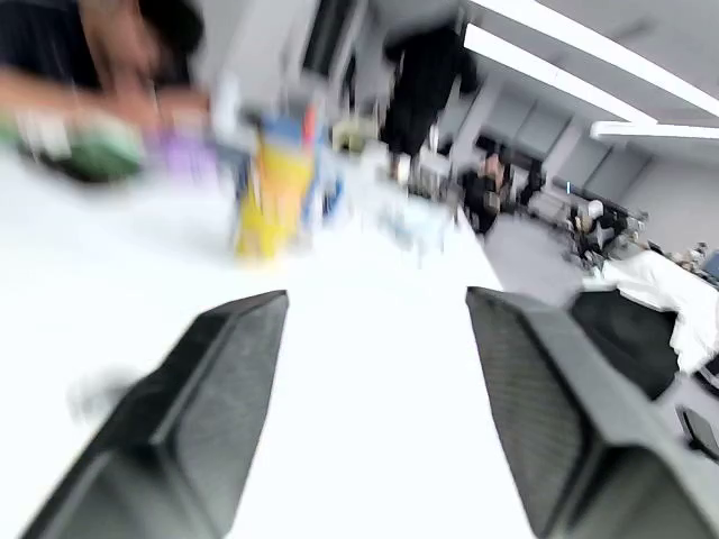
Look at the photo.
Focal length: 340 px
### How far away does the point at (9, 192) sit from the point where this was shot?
Measured from the camera, the point at (9, 192) is 0.399 m away.

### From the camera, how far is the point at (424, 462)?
The distance between the camera and the point at (424, 462) comes out to 0.332 m.

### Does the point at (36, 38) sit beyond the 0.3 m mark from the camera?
yes

